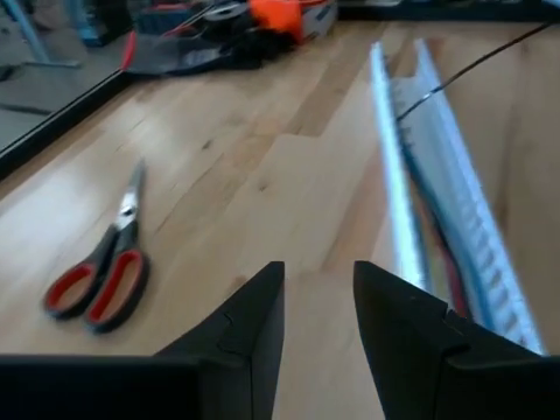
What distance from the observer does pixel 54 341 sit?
10.30 inches

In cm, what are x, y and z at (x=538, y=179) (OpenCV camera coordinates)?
(21.2, -2.5, 30.6)

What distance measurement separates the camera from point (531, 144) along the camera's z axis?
0.338 m

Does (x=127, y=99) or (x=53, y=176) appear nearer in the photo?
(x=53, y=176)

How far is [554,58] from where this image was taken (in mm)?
440

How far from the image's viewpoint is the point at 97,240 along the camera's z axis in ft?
1.083

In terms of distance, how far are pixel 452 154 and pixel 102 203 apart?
1.085 feet

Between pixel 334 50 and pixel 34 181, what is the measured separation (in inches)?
16.51

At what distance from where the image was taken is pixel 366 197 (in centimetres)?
31.9

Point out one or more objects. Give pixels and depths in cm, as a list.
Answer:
- scissors [99,274]: 29.0 cm
- duct [455,222]: 28.6 cm

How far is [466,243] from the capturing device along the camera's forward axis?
0.270 m

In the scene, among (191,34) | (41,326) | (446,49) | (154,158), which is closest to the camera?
(41,326)

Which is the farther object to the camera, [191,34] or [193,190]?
[191,34]

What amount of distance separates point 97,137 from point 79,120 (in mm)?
60

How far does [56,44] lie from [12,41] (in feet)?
2.247

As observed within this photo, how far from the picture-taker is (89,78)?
3.157m

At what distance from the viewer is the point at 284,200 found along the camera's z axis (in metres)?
0.332

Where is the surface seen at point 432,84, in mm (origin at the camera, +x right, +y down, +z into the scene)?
(174, -143, 430)
